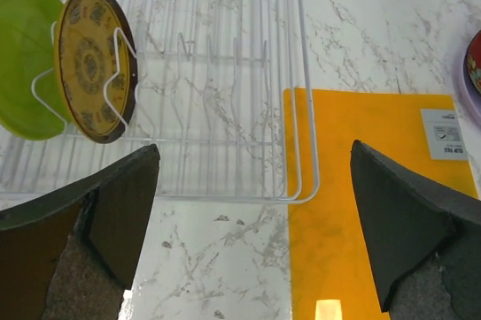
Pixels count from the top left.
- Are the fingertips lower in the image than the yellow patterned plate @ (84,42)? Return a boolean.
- true
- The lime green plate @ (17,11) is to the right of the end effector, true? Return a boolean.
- false
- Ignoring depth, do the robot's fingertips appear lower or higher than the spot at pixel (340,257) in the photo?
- higher
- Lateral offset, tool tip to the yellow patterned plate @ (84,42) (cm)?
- 16.2 centimeters to the left
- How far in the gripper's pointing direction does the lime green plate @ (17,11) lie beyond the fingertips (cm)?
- approximately 18.4 centimeters
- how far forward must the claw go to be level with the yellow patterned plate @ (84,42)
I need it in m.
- approximately 0.176 meters
